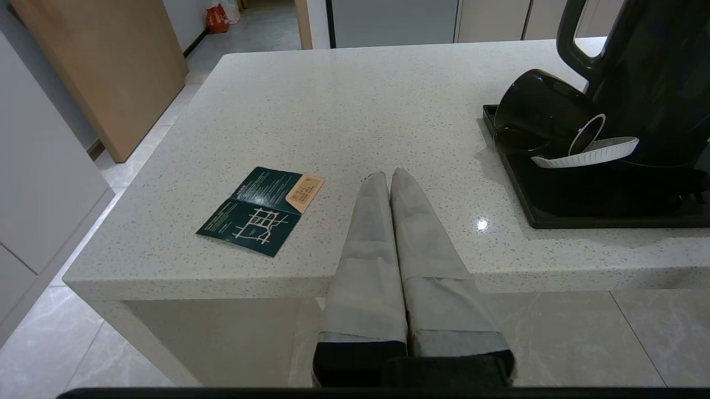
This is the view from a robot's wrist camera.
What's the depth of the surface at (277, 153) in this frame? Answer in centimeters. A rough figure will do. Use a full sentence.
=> The z-distance from the camera to the surface at (277, 153) is 49 cm.
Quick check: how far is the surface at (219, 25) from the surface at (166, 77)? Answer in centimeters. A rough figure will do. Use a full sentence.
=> The distance separating the surface at (219, 25) and the surface at (166, 77) is roughly 115 cm.
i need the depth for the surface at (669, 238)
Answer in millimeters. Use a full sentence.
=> The distance between the lens and the surface at (669, 238) is 363 mm.
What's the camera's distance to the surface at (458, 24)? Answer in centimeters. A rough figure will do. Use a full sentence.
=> From the viewpoint of this photo, the surface at (458, 24) is 175 cm away.
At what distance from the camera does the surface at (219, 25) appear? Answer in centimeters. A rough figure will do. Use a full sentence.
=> Seen from the camera, the surface at (219, 25) lies at a depth of 329 cm.
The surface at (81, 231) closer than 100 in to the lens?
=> Yes
